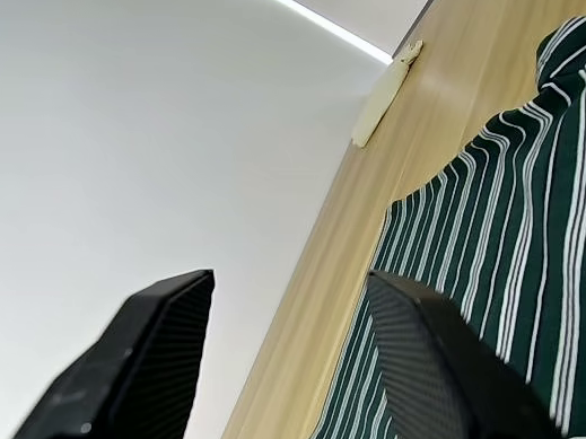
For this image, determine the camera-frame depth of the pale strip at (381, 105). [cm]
I'd estimate 70.4 cm.
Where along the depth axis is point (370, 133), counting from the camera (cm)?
Close to 69.5 cm.
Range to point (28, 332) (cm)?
Somewhere near 56.2 cm.
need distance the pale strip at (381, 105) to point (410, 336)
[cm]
roughly 69.9 cm
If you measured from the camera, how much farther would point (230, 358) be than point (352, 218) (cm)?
Something like 9.6 cm.
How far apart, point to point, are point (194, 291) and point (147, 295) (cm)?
Approximately 1.2 cm.
